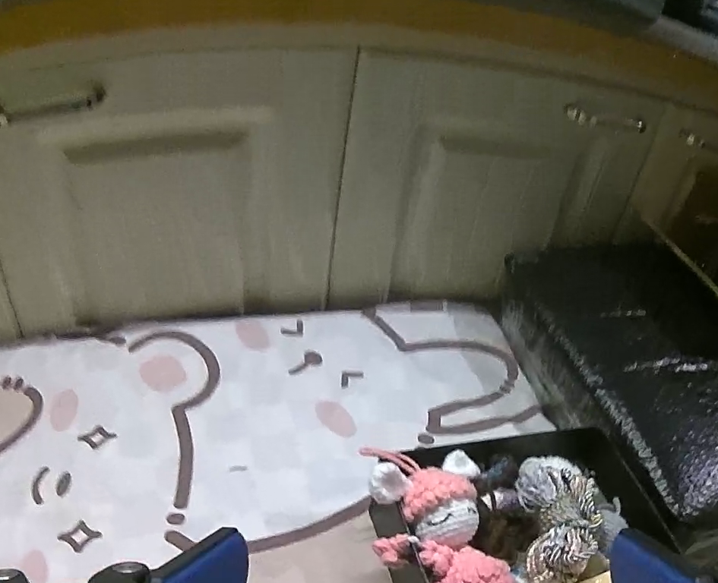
[request] What's the range from the camera to the spot at pixel [202, 352]?
[reply] About 549 mm.
[request] Who's closer to the camera, the spot at pixel [223, 210] or the bear-pattern rug at [126, 440]? Answer "not visible" if you can't see it.
[reply] The bear-pattern rug at [126, 440].
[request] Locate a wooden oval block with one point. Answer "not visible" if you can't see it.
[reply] not visible
[request] Does this frame include the pink crochet doll?
[reply] Yep.
